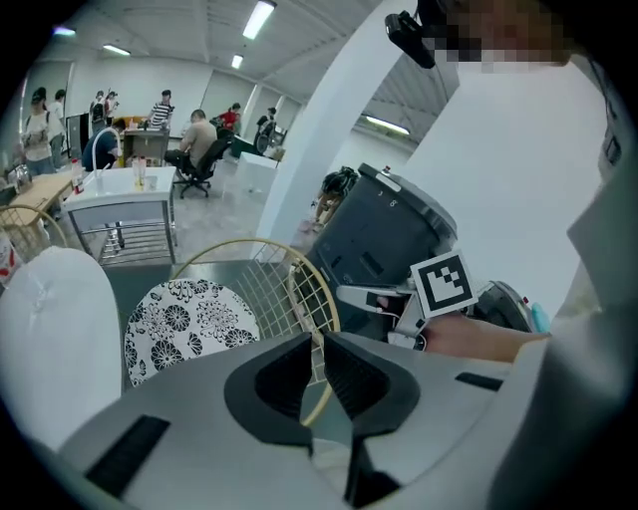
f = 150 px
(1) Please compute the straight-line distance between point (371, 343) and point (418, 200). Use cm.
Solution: They're about 55.8 cm apart.
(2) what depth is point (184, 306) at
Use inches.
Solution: It's about 14.1 in away.
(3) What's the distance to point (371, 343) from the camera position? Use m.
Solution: Its depth is about 0.081 m.
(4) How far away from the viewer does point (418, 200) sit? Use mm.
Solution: I'd say 462 mm.
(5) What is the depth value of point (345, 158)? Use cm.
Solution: Roughly 429.1 cm.
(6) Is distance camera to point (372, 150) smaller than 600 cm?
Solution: Yes.
